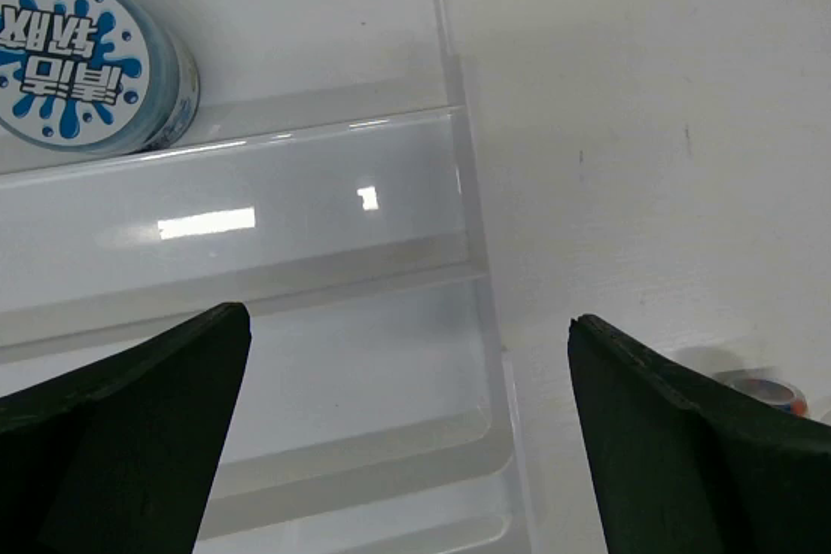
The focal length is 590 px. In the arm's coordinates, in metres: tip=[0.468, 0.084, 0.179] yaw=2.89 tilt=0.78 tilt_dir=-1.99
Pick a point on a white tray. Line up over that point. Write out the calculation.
White tray: pixel (313, 199)
Going straight down, the gripper lands at: (368, 253)
Offset right in the picture ~ -0.027 m
Offset up in the picture ~ 0.027 m
Picture right, in the arm's axes = (cos(yaw), sin(yaw)) = (cos(2.89), sin(2.89)) = (-0.969, 0.249)
Picture up, in the arm's axes = (-sin(yaw), cos(yaw)) = (-0.249, -0.969)
Move = offset right * picture right + offset up * picture up = -0.027 * (-0.969, 0.249) + 0.027 * (-0.249, -0.969) = (0.019, -0.033) m
New position = tip + move = (0.468, 0.084) + (0.019, -0.033) = (0.487, 0.051) m
Distance to move = sqrt(0.019**2 + (-0.033)**2) = 0.038 m
Lined up before the move (within 0.02 m)? 0.038 >= 0.02, so no
